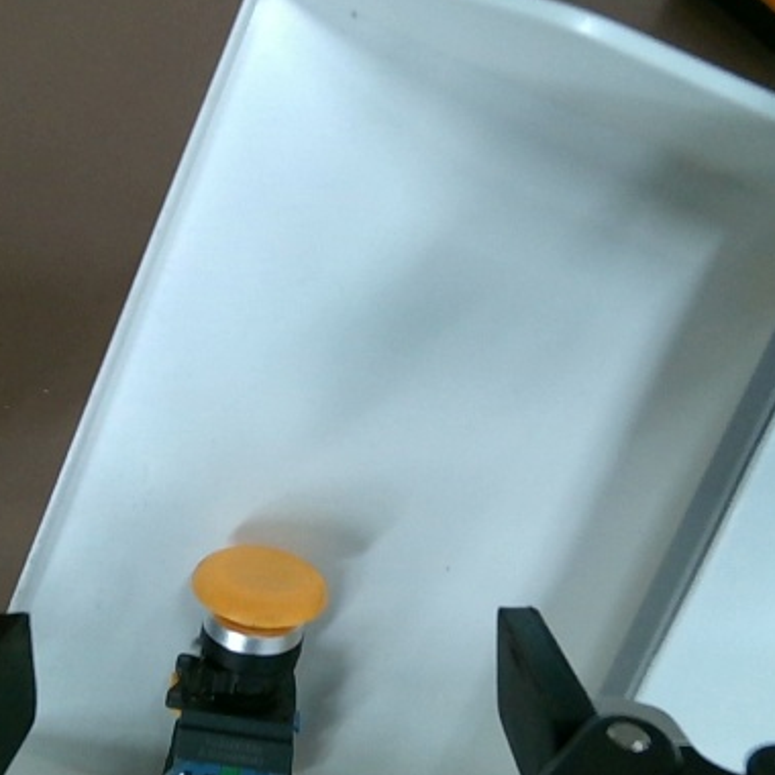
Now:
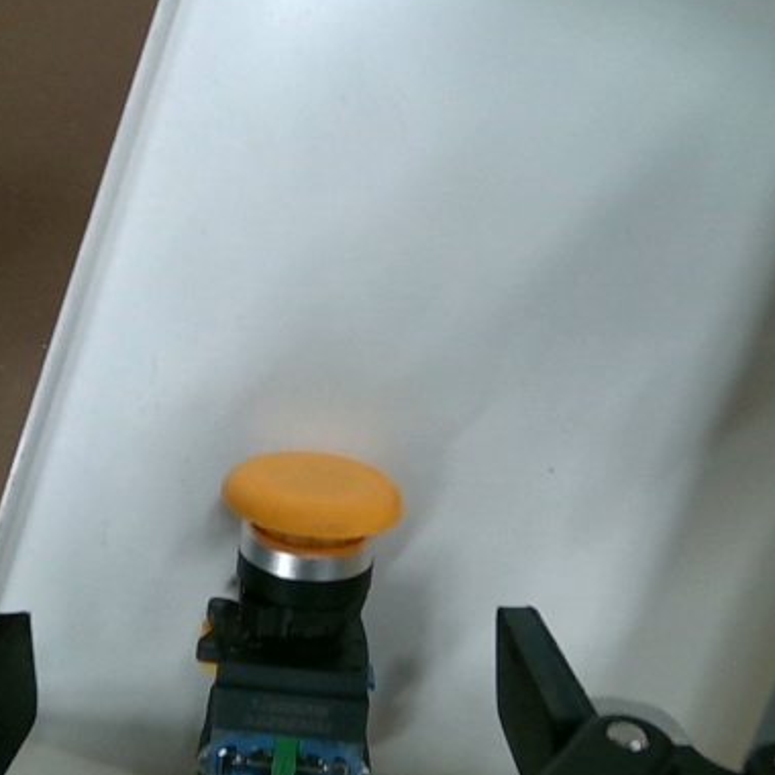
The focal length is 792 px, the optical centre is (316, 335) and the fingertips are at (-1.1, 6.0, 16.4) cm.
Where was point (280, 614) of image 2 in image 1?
[229, 677]
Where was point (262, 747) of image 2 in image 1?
[211, 773]
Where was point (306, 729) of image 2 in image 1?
[245, 762]
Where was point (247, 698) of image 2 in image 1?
[202, 737]
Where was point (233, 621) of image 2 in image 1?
[195, 674]
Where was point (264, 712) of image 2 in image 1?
[213, 748]
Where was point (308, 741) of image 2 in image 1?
[246, 770]
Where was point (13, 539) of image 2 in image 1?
[28, 598]
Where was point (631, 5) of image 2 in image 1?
[526, 223]
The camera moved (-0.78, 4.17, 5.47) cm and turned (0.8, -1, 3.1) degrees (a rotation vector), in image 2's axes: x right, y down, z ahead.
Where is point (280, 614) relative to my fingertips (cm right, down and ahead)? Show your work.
Match in image 1: (229, 677)
Lens distortion: small
With the camera's turn undone = (229, 677) rotated by (-0.8, 1, -3.1) degrees = (261, 694)
Parallax in y = 694 - 614 = 80 px
Pixels from centre = 694 - 335 = 359 px
Depth = (focal length * move down - pixels from centre * move ahead) / parallax = (792 * 4.17 - 359 * 5.47) / 80 = (3302.64 - 1963.73) / 80 = 1338.91 / 80 = 16.7 cm
Right of the camera = (x - centre x) * depth / focal length = (280 - 316) * 16.7 / 792 = -0.8 cm
Down from the camera = (y - centre y) * depth / focal length = (614 - 335) * 16.7 / 792 = 5.9 cm
Offset = (right, down, depth) - fingertips = (-0.8, 5.9, 16.7) - (-1.1, 6.0, 16.4) = (0.3, -0.1, 0.3) cm
If I closed now, would that point be between the fingertips? yes
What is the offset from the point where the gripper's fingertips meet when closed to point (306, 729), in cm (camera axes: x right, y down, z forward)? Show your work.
Match in image 1: (245, 762)
Lens distortion: small
With the camera's turn undone = (245, 762) rotated by (-0.8, 1, -3.1) degrees = (282, 779)
Parallax in y = 779 - 729 = 50 px
Pixels from centre = 779 - 335 = 444 px
Depth = (focal length * move down - pixels from centre * move ahead) / parallax = (792 * 4.17 - 444 * 5.47) / 50 = (3302.64 - 2428.68) / 50 = 873.96 / 50 = 17.5 cm
Right of the camera = (x - centre x) * depth / focal length = (306 - 316) * 17.5 / 792 = -0.2 cm
Down from the camera = (y - centre y) * depth / focal length = (729 - 335) * 17.5 / 792 = 8.7 cm
Offset = (right, down, depth) - fingertips = (-0.2, 8.7, 17.5) - (-1.1, 6.0, 16.4) = (0.9, 2.7, 1.1) cm
If I closed now, would that point be between the fingertips? no
